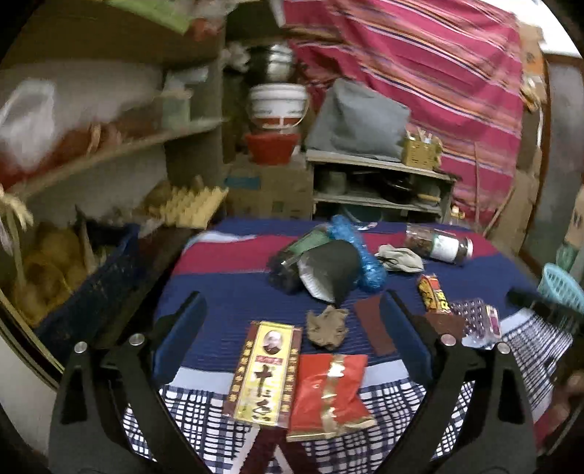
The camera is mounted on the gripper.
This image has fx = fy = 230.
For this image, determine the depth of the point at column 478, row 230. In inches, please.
53.6 in
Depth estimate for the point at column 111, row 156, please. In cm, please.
29.1 cm
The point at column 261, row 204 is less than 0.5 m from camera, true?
Nope
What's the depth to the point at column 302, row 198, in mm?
879 mm
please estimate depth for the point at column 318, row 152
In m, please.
1.041 m
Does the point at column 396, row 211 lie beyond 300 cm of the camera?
Nope
